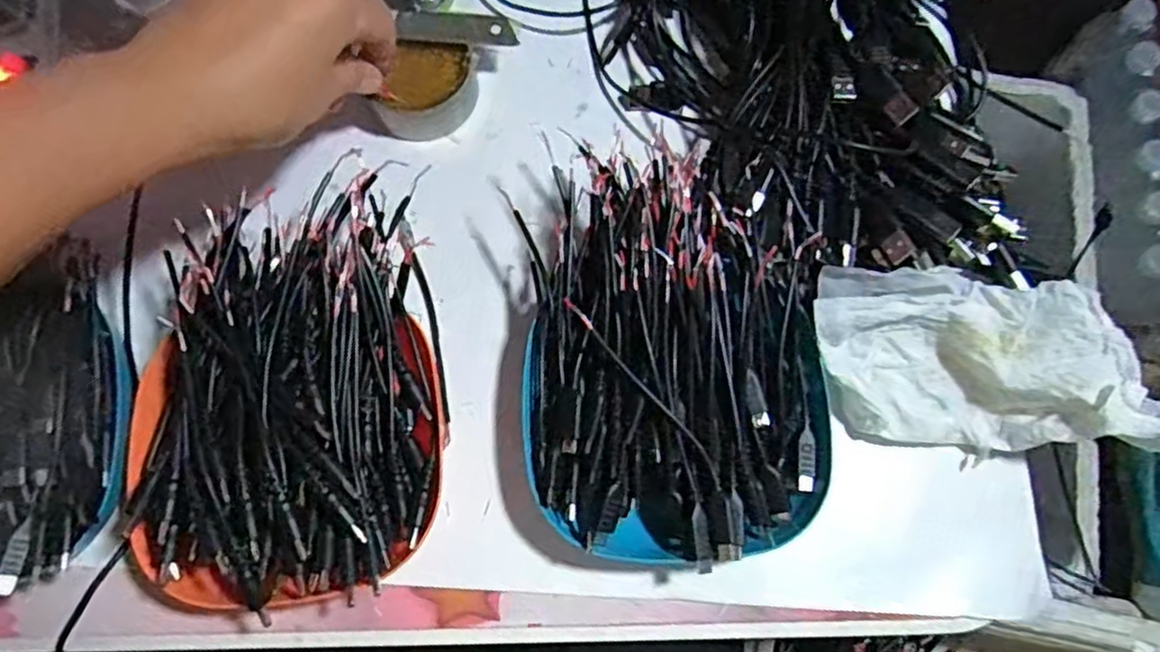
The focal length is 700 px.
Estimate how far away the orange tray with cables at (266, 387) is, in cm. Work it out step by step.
Endpoints: (352, 148), (313, 602)
Actual size ≈ 21.3 cm
Size in pixels = √((352 - 313)² + (602 - 148)²) = 456 px
Distance from the camera = focal length · actual size / size in pixels = 700 · 21.3 / 456 = 32.7 cm
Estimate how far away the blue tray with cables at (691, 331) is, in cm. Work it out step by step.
Endpoints: (664, 144), (667, 567)
Actual size ≈ 20.0 cm
Size in pixels = √((667 - 664)² + (567 - 144)²) = 423 px
Distance from the camera = focal length · actual size / size in pixels = 700 · 20.0 / 423 = 33.1 cm
